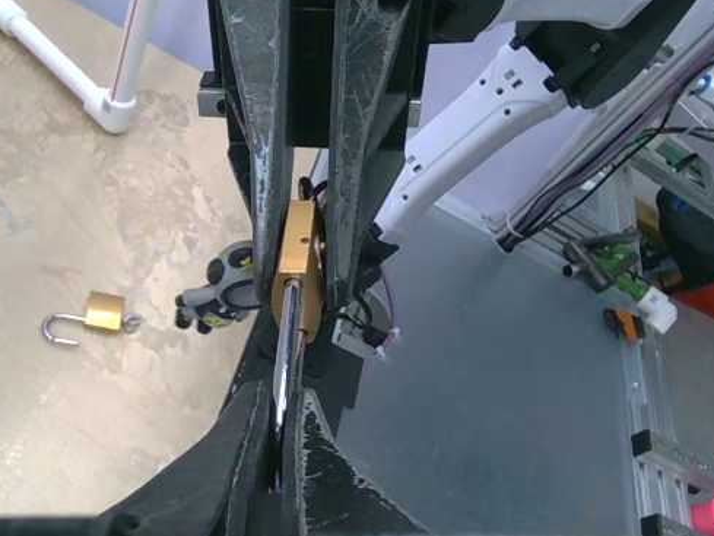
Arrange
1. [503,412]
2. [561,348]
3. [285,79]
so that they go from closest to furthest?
[285,79] → [503,412] → [561,348]

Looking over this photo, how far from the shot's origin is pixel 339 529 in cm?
3.3

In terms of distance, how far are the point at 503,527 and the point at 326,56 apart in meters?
0.592

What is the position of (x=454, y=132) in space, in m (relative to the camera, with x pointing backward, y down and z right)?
(-0.543, -0.114, 0.082)

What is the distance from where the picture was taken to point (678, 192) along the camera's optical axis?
130.9 cm

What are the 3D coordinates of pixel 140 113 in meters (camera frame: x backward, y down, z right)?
(-0.737, -0.184, -0.258)

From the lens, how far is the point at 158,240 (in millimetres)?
647

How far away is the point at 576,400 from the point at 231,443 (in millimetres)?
787

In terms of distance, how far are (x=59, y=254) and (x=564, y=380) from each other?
0.624 meters

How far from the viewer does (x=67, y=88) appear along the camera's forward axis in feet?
2.297

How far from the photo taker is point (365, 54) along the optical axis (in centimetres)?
16.6

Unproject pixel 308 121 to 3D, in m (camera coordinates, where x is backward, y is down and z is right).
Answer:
(-0.181, -0.041, -0.014)

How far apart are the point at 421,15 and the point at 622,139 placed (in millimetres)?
669

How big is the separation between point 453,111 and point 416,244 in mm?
305

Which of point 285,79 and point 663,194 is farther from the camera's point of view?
point 663,194

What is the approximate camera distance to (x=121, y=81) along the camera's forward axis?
64.2cm

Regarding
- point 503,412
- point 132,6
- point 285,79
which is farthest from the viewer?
point 503,412

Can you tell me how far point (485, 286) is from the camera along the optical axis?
0.854m

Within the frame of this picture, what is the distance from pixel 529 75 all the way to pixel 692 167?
2.981 ft

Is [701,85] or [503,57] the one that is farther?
[701,85]

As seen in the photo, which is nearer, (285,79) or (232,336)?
(285,79)

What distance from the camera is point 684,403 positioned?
2290 mm

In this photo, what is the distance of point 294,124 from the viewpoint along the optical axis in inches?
7.10
